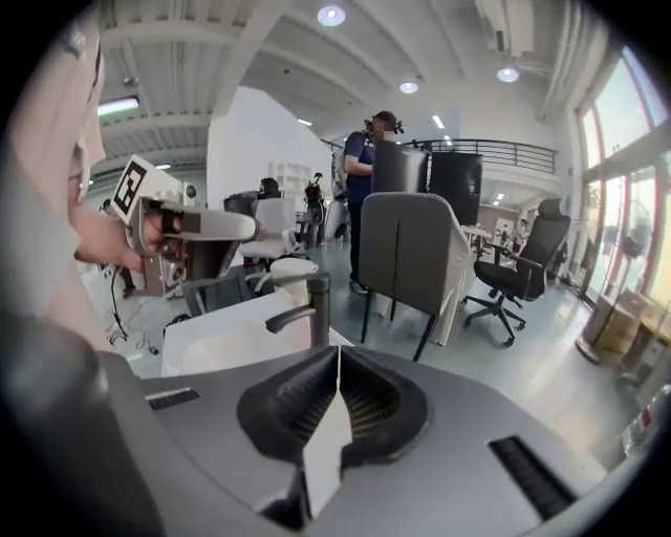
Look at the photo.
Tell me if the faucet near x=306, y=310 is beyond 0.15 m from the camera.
yes
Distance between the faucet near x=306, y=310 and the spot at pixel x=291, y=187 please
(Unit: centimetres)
394.4 cm
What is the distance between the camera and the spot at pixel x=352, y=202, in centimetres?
117.6 cm
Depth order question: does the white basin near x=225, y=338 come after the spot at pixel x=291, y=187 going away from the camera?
no
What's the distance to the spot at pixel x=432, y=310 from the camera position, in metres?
0.526 m
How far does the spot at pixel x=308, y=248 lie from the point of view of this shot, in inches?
121.4 in
